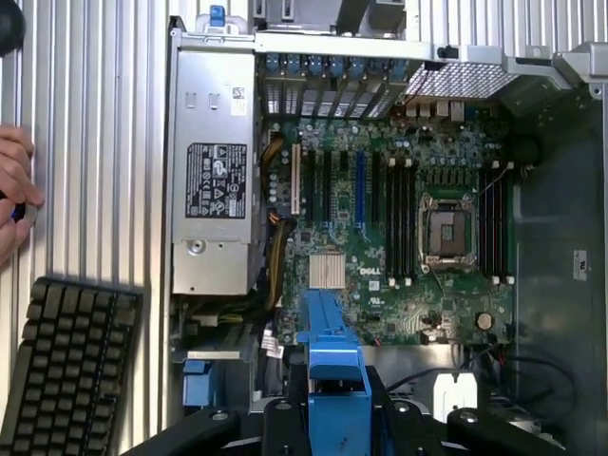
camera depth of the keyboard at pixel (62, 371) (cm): 43.6
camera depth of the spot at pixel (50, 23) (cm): 48.3
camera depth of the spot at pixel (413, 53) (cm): 33.1
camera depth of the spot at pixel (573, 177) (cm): 39.1
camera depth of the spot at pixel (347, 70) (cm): 35.8
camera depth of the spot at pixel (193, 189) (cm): 31.7
